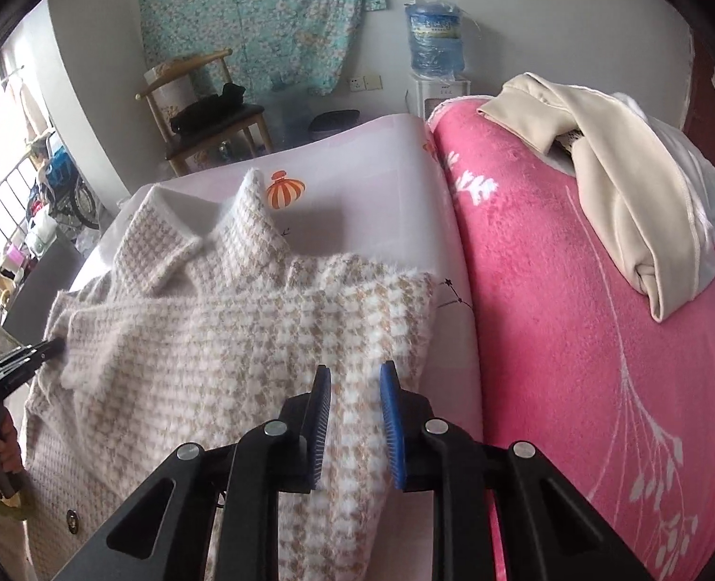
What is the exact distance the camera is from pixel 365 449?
113 mm

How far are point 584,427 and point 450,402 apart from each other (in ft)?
0.247

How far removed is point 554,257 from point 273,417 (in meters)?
0.190

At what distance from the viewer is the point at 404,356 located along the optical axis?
13.8 centimetres

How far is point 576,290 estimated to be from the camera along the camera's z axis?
138mm

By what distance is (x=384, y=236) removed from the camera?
0.696ft

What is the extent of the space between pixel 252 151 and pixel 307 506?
1.441m

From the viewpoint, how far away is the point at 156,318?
7.15 inches

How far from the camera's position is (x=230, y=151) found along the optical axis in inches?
53.17

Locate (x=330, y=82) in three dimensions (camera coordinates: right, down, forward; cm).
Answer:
(-12.9, -102.8, 115.9)

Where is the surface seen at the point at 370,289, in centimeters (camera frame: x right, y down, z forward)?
(0.7, 0.0, 16.6)

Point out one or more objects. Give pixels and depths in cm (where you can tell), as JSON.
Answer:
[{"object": "pink floral blanket", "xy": [569, 368], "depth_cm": 11.7}, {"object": "beige garment", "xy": [640, 203]}]

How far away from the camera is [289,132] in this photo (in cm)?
132.2

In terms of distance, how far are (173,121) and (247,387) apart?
1139mm

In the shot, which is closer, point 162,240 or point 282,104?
point 162,240

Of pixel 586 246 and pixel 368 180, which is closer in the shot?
pixel 586 246

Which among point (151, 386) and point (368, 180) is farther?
point (368, 180)

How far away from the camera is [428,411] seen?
3.35 inches
